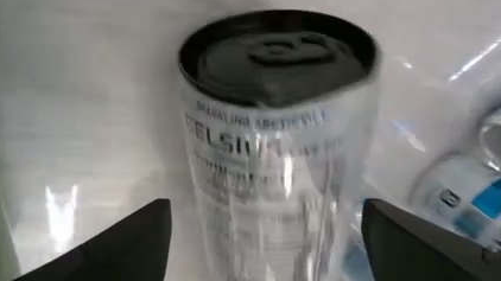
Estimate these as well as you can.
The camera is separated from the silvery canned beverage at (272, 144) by 0.090 meters.
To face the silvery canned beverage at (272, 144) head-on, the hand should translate 0.000 meters to the right and 0.025 meters up.
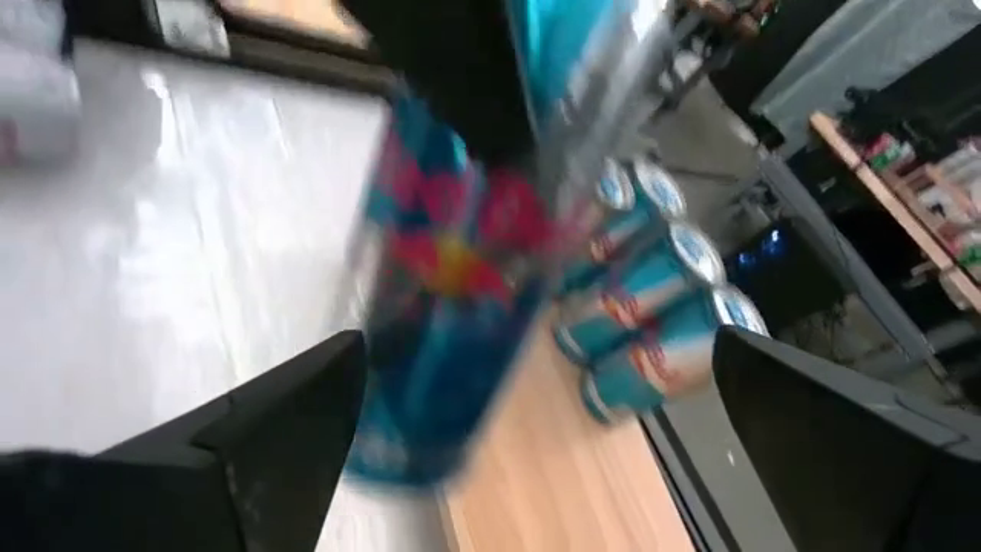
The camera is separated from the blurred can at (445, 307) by 0.109 meters.
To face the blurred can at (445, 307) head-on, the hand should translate 0.020 meters to the left and 0.011 meters up.
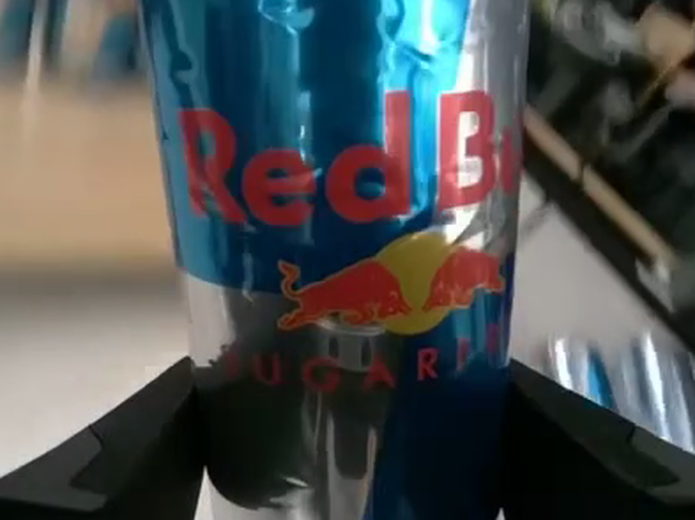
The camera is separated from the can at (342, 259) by 0.067 meters.
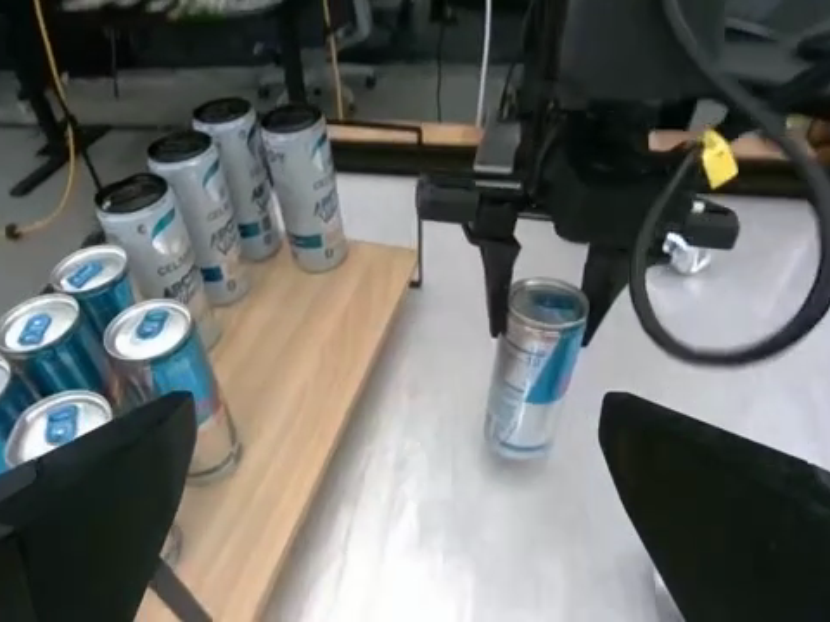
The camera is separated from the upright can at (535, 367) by 0.363 meters.
